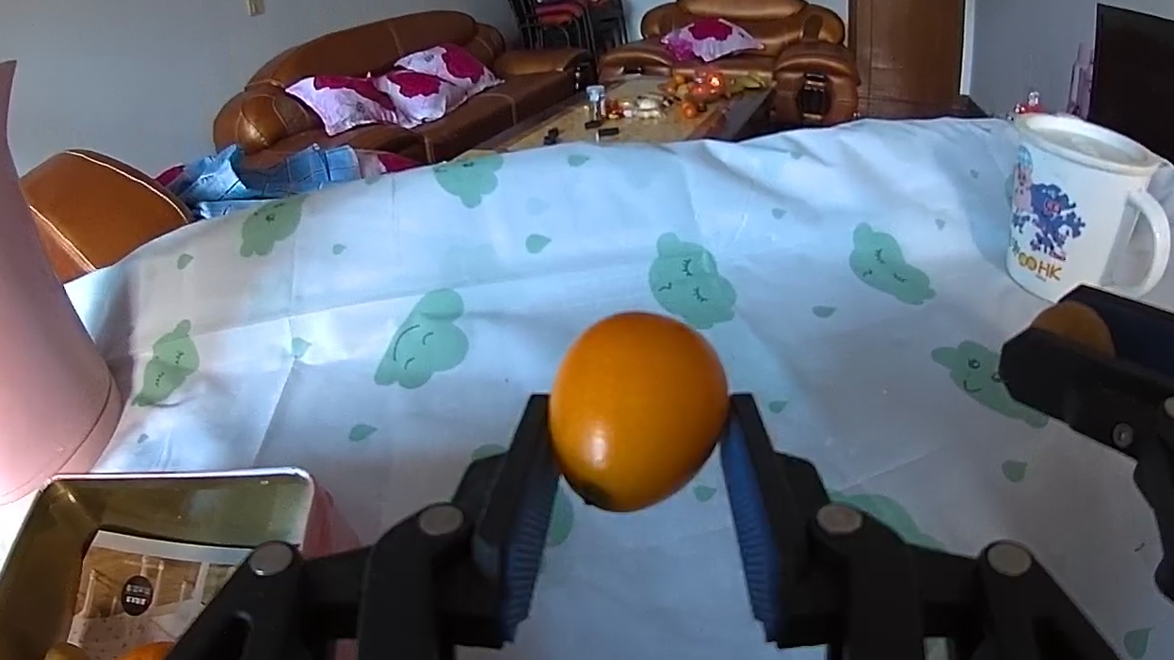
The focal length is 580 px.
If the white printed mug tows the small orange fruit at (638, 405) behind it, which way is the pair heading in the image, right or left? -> right
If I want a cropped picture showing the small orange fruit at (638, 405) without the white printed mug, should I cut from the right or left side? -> right
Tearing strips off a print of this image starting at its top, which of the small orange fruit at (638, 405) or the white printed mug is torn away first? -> the white printed mug
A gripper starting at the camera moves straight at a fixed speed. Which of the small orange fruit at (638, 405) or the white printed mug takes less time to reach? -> the small orange fruit
